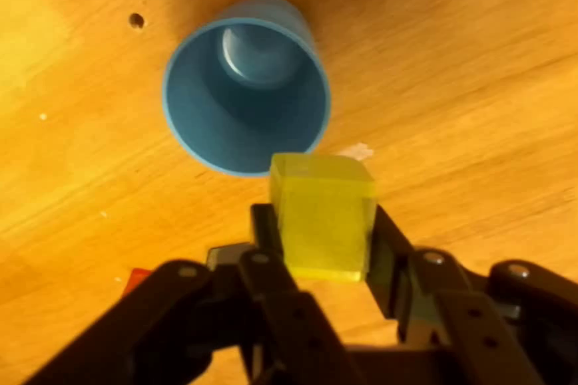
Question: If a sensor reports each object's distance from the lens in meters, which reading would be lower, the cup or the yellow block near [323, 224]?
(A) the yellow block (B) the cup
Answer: A

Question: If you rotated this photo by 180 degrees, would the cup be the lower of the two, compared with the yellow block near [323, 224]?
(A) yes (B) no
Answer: A

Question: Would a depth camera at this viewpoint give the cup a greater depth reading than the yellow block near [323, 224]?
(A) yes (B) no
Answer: A

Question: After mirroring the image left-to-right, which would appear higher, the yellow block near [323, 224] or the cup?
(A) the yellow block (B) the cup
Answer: B

